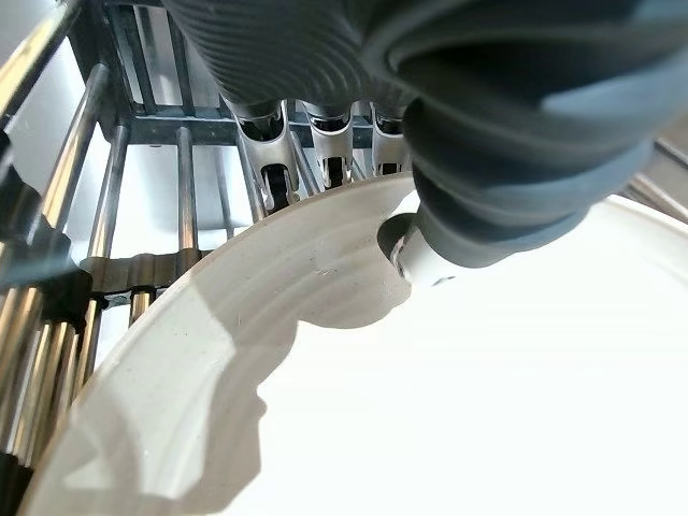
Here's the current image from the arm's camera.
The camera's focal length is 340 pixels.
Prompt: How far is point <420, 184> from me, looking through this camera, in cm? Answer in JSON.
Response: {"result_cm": 7.0}

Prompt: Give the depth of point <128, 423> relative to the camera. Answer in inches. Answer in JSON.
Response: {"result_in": 3.7}

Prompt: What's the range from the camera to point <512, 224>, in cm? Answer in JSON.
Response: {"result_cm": 6.2}

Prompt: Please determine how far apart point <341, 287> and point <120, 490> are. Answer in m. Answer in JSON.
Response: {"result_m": 0.089}

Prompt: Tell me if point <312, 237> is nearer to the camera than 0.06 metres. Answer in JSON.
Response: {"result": false}

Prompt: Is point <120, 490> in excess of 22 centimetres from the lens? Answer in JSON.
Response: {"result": false}

